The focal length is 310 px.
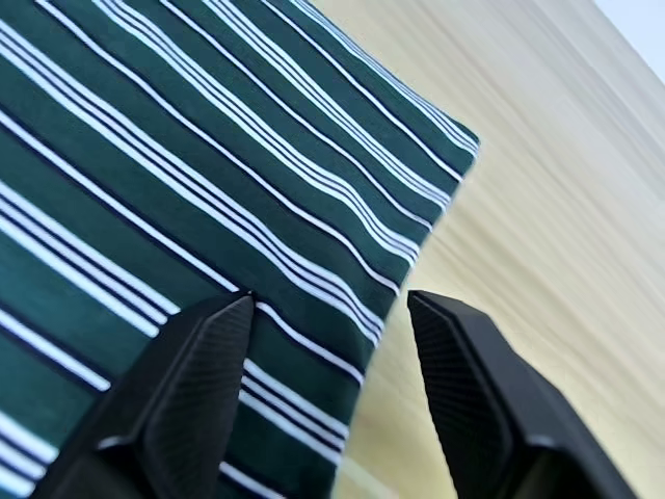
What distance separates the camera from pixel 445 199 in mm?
154

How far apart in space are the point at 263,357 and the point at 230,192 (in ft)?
0.183

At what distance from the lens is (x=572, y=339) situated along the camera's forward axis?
156 millimetres

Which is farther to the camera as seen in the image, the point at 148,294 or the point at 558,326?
the point at 558,326

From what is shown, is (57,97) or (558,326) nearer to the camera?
(57,97)

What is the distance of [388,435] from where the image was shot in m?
0.101

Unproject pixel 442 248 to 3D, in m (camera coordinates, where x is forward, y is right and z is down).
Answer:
(0.143, 0.049, -0.009)

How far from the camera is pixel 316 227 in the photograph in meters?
0.115

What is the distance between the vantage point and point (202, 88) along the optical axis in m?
0.117

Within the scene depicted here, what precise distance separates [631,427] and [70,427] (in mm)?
225

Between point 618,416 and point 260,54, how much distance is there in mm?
235

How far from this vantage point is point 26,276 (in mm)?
78

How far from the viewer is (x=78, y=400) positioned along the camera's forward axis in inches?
2.95

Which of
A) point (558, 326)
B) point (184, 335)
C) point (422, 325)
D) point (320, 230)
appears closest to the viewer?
point (184, 335)

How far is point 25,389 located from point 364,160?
0.434ft

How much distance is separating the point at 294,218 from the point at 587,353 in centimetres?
15.9

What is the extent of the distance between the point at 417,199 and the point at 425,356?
8.3 centimetres

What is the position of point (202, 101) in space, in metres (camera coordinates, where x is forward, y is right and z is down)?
(0.115, -0.048, -0.061)

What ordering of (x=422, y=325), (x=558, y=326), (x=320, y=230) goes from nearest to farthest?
1. (x=422, y=325)
2. (x=320, y=230)
3. (x=558, y=326)

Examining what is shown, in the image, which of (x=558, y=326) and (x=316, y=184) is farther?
(x=558, y=326)

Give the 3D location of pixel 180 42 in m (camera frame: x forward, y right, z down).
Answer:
(0.120, -0.058, -0.087)

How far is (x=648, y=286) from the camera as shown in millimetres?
210

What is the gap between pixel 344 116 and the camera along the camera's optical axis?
0.470 ft
